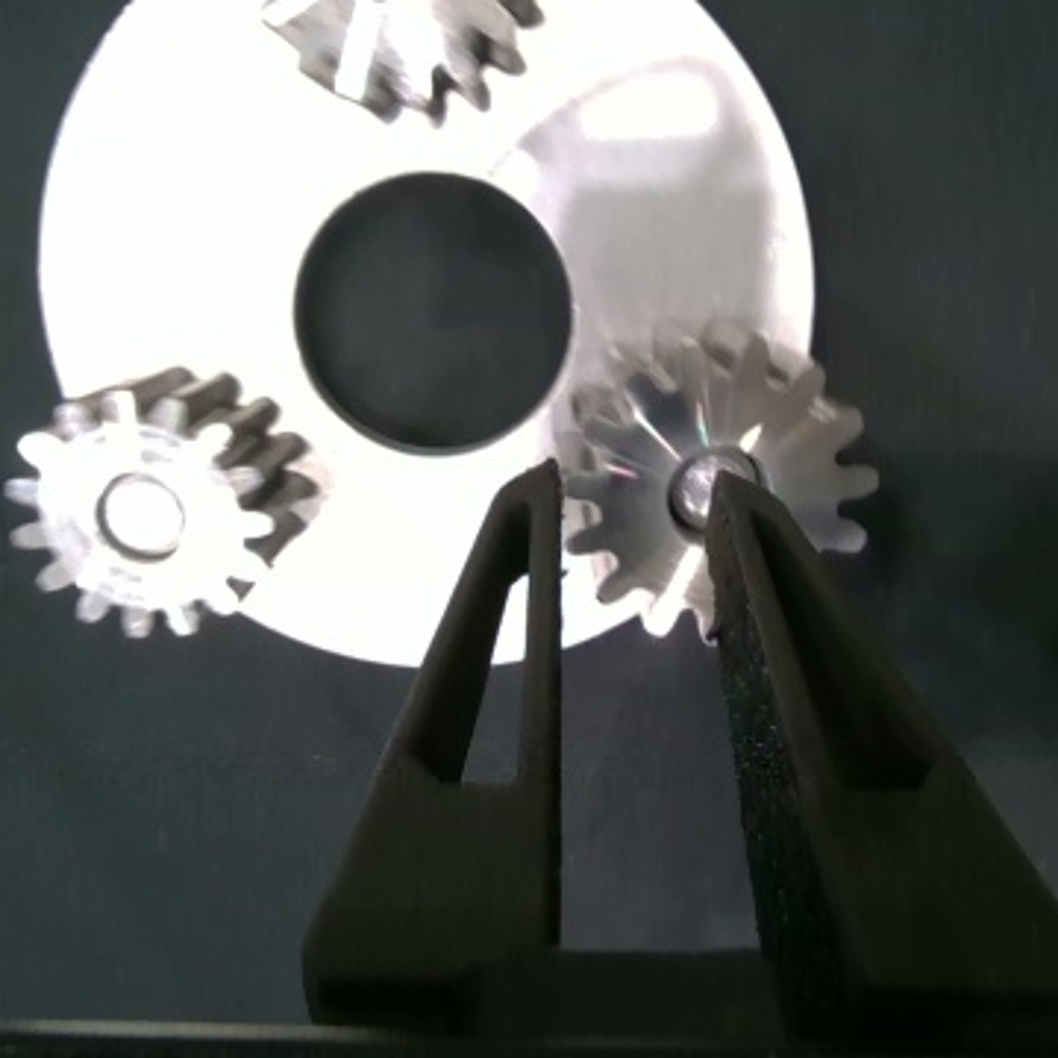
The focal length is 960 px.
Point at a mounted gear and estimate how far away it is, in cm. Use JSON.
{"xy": [171, 498], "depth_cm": 15.7}
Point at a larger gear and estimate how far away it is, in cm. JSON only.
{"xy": [706, 415], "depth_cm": 14.4}
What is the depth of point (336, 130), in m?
0.169
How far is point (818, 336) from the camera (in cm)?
19.0
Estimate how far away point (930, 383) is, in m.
0.195
